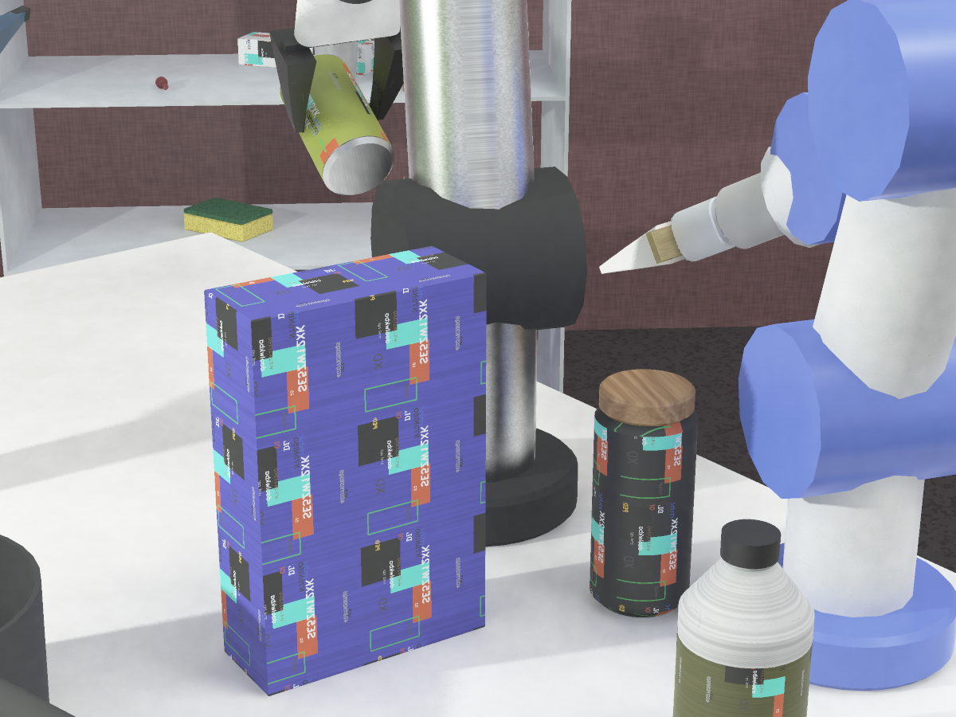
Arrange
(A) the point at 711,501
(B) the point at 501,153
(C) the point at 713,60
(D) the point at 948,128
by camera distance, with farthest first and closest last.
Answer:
(C) the point at 713,60 → (A) the point at 711,501 → (B) the point at 501,153 → (D) the point at 948,128

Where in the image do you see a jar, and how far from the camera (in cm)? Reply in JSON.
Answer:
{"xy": [643, 491], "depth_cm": 108.6}

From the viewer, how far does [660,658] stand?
1078 millimetres

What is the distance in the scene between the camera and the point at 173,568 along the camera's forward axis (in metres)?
1.182

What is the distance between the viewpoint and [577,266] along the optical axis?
1.172m

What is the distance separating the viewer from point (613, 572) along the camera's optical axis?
111.3 centimetres

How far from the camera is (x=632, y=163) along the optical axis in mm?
3298

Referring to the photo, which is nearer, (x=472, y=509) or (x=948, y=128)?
(x=948, y=128)

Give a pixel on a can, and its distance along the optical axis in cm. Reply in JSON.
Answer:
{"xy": [344, 131], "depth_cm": 153.1}

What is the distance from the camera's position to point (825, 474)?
998 millimetres

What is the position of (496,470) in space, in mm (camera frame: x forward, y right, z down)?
(1222, 13, 76)

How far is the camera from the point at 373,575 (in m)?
1.051

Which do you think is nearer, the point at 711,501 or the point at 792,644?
the point at 792,644

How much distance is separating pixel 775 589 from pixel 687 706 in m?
0.079

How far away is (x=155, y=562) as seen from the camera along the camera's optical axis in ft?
3.902

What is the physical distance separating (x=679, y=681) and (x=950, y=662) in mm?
224

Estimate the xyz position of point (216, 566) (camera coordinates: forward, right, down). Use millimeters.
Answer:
(1184, -172, 137)

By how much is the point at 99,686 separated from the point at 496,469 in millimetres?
312

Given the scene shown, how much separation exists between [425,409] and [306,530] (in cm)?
9.7
